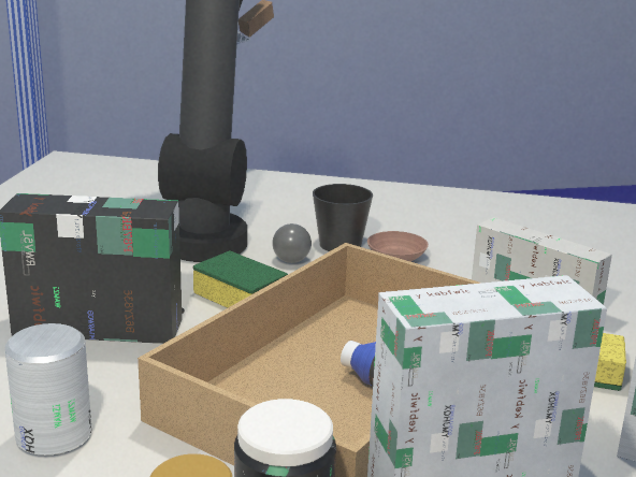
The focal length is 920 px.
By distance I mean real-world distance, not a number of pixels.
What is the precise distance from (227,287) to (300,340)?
0.426 ft

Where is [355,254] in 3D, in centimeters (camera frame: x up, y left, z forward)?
(-2.0, -4.8, 119.4)

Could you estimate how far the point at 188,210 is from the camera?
1316 millimetres

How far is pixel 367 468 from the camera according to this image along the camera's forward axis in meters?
0.79

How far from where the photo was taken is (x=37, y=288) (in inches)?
42.33

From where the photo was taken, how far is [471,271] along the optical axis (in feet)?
4.32

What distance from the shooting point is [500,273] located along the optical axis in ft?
4.08

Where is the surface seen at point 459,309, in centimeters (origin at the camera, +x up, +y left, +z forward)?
(-5.5, -10.9, 70.3)

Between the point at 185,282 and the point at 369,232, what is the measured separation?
0.33 metres

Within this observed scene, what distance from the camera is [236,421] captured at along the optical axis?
33.84 inches

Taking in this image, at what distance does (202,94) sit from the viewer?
1273mm

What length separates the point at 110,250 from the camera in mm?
1052

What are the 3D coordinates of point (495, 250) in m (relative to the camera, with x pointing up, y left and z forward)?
(-0.017, -0.241, 1.238)

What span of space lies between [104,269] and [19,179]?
0.64 meters

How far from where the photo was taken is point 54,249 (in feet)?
3.46
